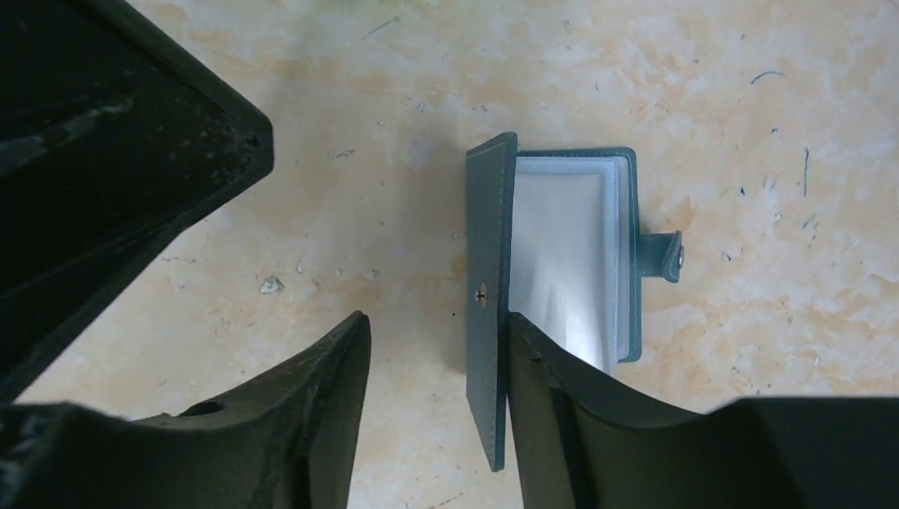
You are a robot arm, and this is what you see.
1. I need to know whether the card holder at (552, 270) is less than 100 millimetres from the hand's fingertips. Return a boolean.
true
